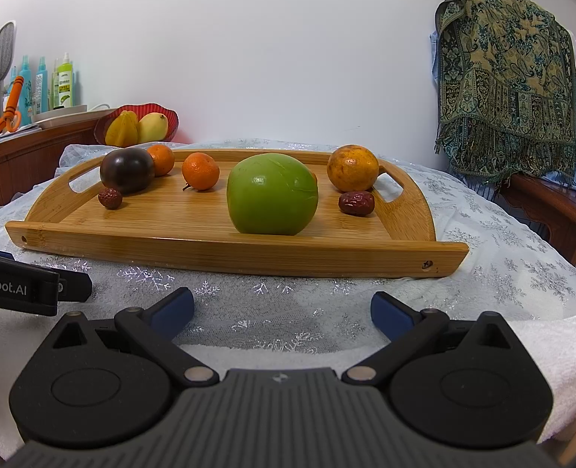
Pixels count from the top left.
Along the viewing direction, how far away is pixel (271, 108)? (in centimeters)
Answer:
about 66.9 centimeters
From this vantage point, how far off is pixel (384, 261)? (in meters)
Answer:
about 0.158 meters
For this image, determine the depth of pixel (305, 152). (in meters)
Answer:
about 0.369 meters
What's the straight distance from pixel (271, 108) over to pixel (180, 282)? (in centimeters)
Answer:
about 62.3 centimeters
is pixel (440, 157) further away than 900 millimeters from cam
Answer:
no
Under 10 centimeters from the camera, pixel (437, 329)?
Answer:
yes
